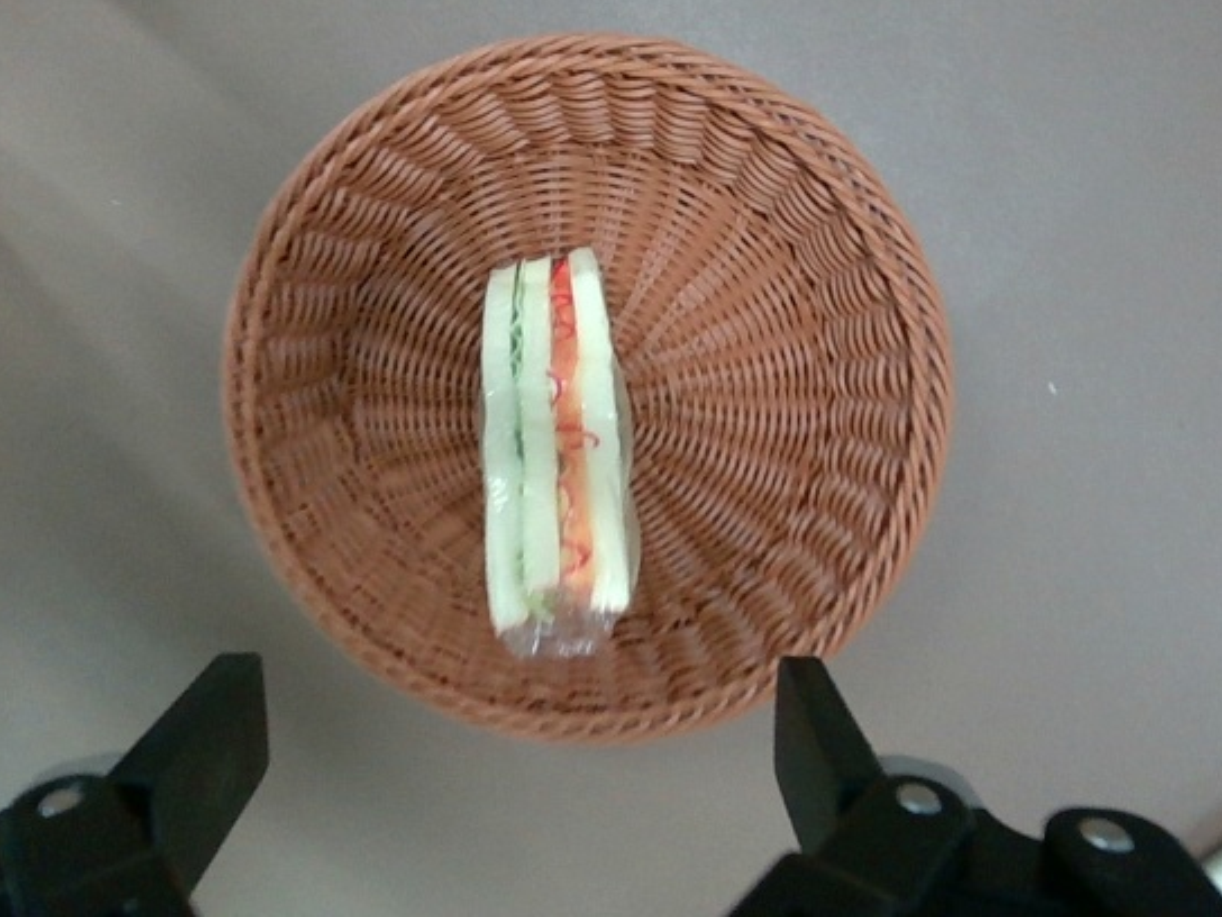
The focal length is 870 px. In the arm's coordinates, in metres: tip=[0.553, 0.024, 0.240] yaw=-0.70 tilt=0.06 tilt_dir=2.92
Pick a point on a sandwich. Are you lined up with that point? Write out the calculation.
Sandwich: pixel (558, 459)
Spot straight below the gripper: (578, 458)
Gap right in the image: about -0.006 m
Gap up in the image: about 0.000 m
Image right, in the arm's axes = (cos(yaw), sin(yaw)) = (cos(-0.70), sin(-0.70)) = (0.765, -0.644)
Image up, in the arm's axes = (-sin(yaw), cos(yaw)) = (0.644, 0.765)
Move = gap right * image right + gap up * image up = -0.006 * (0.765, -0.644) + 0.000 * (0.644, 0.765) = (-0.005, 0.004) m
New position = tip + move = (0.553, 0.024) + (-0.005, 0.004) = (0.548, 0.028) m
Length of the move = sqrt((-0.005)^2 + 0.004^2) = 0.006 m
Lined up (within 0.02 m)? 0.006 < 0.02, so yes
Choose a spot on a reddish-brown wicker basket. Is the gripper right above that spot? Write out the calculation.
Reddish-brown wicker basket: pixel (812, 241)
Spot straight below the gripper: (578, 458)
Gap right in the image: about 0.092 m
Gap up in the image: about 0.072 m
Image right, in the arm's axes = (cos(yaw), sin(yaw)) = (cos(-0.70), sin(-0.70)) = (0.765, -0.644)
Image up, in the arm's axes = (-sin(yaw), cos(yaw)) = (0.644, 0.765)
Move = gap right * image right + gap up * image up = 0.092 * (0.765, -0.644) + 0.072 * (0.644, 0.765) = (0.117, -0.004) m
New position = tip + move = (0.553, 0.024) + (0.117, -0.004) = (0.670, 0.020) m
Length of the move = sqrt(0.117^2 + (-0.004)^2) = 0.117 m
Lined up (within 0.02 m)? 0.117 >= 0.02, so no
